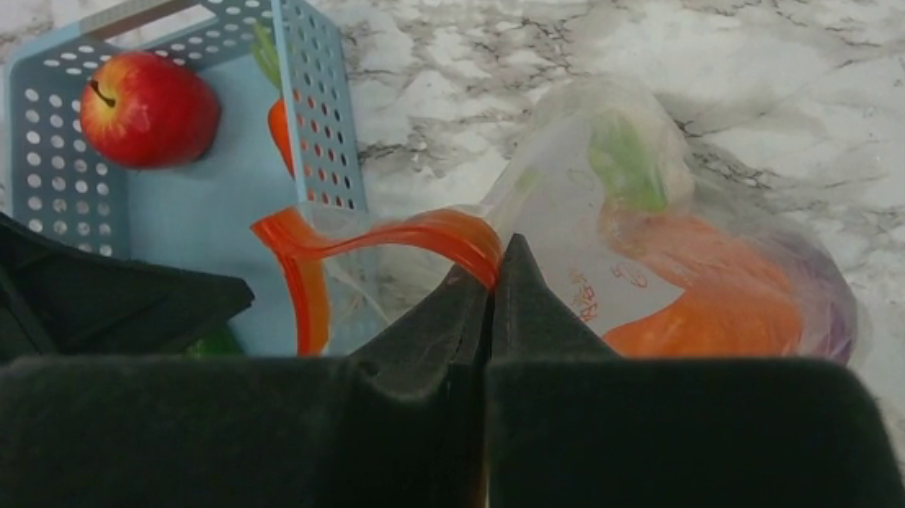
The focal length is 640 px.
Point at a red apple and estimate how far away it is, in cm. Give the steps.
Position in the image: (151, 111)
Opposite edges: (123, 166), (174, 64)
Apparent span = √((174 − 123)² + (166 − 64)²) = 114 px
True span ≈ 7.4 cm
Distance from the camera = focal length × true span / apparent span = 640 × 7.4 / 114 = 41.5 cm
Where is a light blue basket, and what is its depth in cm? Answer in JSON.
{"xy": [187, 216], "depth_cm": 45.7}
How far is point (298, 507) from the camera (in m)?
0.031
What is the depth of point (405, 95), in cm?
42.6
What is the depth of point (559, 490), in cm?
3.0
